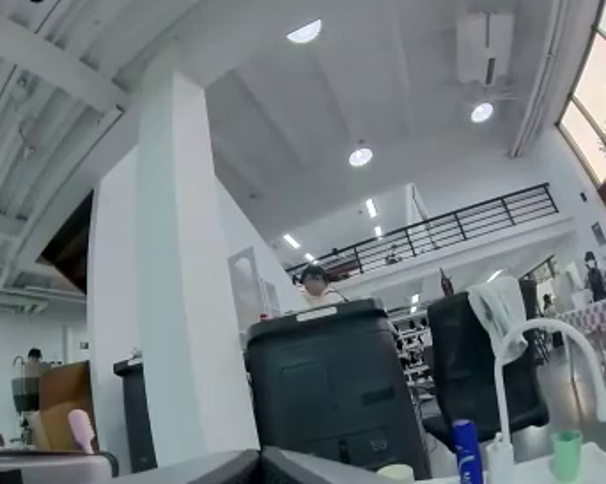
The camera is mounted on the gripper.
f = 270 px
1. What distance separates the point at (514, 348) from the camera?
A. 0.33 m B. 0.21 m C. 0.76 m D. 0.50 m
C
2. How much distance lies between the mezzanine railing located at (445, 240) and the point at (178, 87), point to point?
A. 2.87 m B. 5.97 m
B
3. Looking at this photo, what's the depth of the point at (330, 236)?
A. 3.81 m B. 2.01 m C. 7.22 m
C
4. The mezzanine railing located at (445, 240): less than 10 m from camera?
A. Yes B. No
A
5. The point at (261, 421) — depth?
A. 0.46 m B. 0.74 m
B
